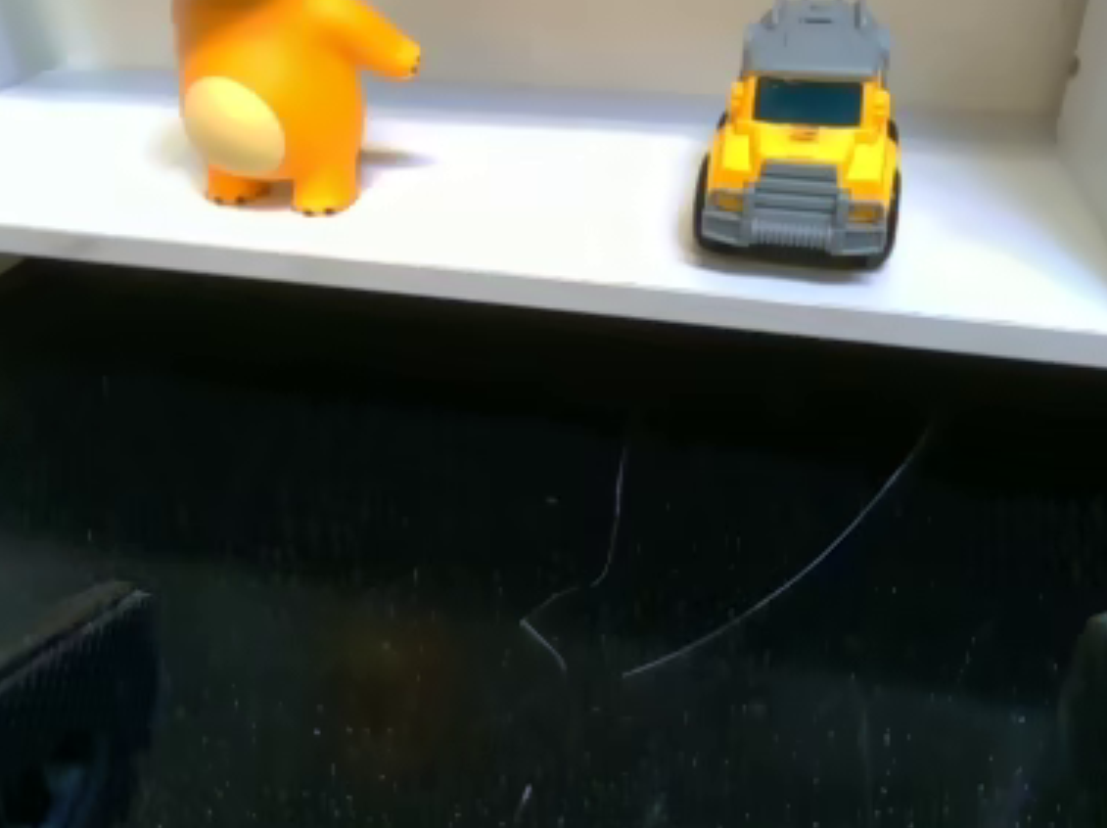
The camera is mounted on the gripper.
(1) Please check if the yellow toy truck at pixel 803,183's width goes beyond 0.1m.
[A] No [B] Yes
Solution: [A]
(2) What's the depth of the yellow toy truck at pixel 803,183 in this frame?
[A] 0.472m [B] 0.280m [C] 0.166m
Solution: [B]
